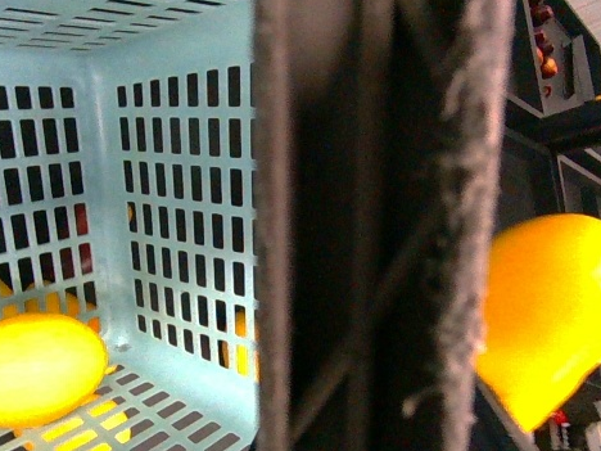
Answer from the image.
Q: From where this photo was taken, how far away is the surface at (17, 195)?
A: About 0.301 metres
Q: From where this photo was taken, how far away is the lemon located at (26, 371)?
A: About 0.258 metres
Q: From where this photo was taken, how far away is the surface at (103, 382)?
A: About 0.326 metres
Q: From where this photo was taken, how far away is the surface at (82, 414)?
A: About 0.295 metres
